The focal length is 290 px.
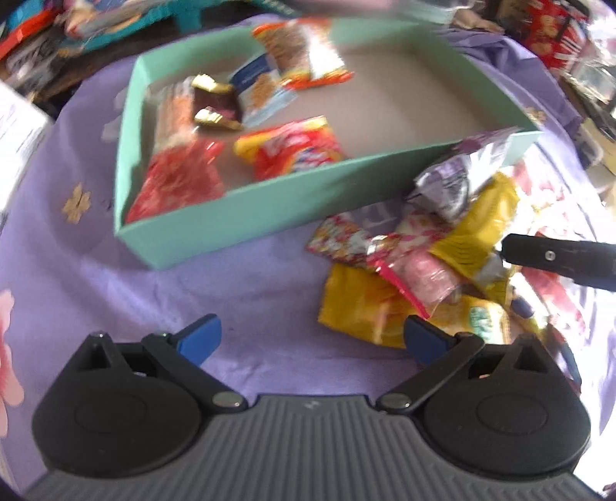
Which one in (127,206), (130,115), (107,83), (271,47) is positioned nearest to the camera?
(127,206)

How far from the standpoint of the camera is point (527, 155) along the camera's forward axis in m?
0.271

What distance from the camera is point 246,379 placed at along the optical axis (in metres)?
0.156

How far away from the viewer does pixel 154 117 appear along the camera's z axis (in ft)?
0.787

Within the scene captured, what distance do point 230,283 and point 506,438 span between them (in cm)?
17.2

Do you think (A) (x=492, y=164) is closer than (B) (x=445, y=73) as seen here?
Yes

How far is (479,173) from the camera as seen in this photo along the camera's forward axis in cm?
16.2

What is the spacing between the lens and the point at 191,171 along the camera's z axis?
160 mm

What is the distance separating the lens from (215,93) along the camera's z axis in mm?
240

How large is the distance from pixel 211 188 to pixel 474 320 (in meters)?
0.172

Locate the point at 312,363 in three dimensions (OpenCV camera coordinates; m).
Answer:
(0.001, 0.070, 0.164)

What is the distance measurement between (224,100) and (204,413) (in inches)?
10.43

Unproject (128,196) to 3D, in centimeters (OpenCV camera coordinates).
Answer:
(-11.9, -3.3, 15.7)

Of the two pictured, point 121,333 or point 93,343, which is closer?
point 93,343

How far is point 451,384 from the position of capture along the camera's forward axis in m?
0.062

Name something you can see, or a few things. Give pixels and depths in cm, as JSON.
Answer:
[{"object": "teal box", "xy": [250, 215], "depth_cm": 17.0}, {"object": "yellow packet", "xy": [481, 227], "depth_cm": 16.0}, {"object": "red-yellow packet", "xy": [296, 150], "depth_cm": 19.2}]

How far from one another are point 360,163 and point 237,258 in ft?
0.334

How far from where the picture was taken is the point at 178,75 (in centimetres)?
26.6
